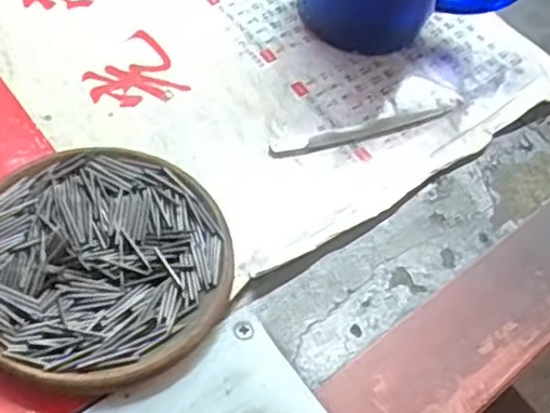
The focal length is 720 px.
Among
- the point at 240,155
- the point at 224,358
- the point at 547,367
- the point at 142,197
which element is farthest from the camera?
the point at 547,367

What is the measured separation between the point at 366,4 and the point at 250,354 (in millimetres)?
205

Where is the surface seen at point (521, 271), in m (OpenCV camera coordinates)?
(0.120, 0.032, 0.348)

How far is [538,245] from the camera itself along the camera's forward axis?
357mm

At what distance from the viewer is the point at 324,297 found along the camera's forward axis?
32.7cm

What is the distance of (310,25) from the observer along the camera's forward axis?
41.5 centimetres

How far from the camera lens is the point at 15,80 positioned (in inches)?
14.59

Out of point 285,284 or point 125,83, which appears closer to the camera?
point 285,284

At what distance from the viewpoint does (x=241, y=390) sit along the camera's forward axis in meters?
0.289

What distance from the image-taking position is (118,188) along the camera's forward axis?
0.328 meters

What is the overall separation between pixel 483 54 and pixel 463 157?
0.084m

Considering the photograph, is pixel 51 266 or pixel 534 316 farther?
pixel 534 316

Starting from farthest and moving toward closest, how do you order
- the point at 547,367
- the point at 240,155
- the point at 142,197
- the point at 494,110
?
the point at 547,367
the point at 494,110
the point at 240,155
the point at 142,197

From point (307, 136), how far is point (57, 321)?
0.156 metres

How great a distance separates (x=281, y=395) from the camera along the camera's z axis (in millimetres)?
291

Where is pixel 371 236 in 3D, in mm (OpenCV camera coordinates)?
(47, 15, 350)

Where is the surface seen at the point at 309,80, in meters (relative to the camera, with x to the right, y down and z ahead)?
(0.019, -0.070, 0.398)

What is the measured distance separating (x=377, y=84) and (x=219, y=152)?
0.104m

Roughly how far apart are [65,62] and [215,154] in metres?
0.099

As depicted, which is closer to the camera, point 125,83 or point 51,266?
point 51,266

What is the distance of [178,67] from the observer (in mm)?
391

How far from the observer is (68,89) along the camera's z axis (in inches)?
14.66

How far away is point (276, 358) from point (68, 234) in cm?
10.5
